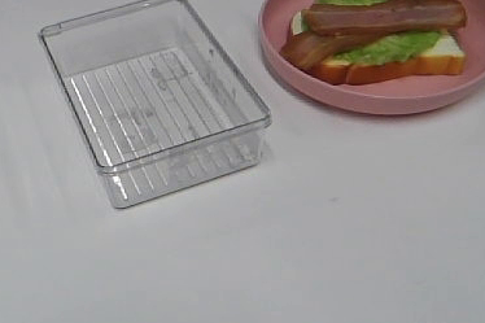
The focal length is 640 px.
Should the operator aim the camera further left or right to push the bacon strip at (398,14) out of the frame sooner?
left

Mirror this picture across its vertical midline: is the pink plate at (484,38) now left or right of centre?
left

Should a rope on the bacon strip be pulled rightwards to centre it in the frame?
no

